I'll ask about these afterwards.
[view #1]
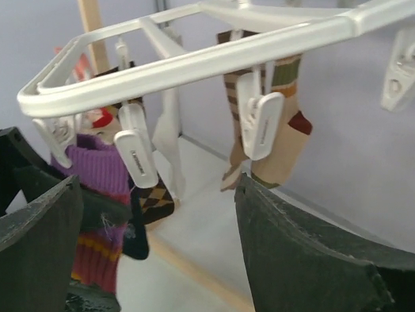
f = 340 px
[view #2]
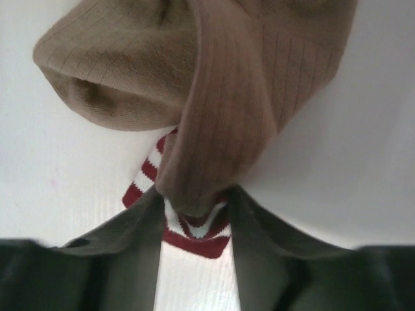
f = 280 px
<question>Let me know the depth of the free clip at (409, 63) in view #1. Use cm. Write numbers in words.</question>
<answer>Twenty-three centimetres.</answer>
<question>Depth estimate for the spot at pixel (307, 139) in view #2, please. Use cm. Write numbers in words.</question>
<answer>Thirteen centimetres.</answer>
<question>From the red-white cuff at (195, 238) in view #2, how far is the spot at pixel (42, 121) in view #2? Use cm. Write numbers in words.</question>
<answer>Thirteen centimetres.</answer>
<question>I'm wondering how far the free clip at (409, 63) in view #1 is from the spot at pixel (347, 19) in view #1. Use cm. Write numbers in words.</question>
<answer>Six centimetres.</answer>
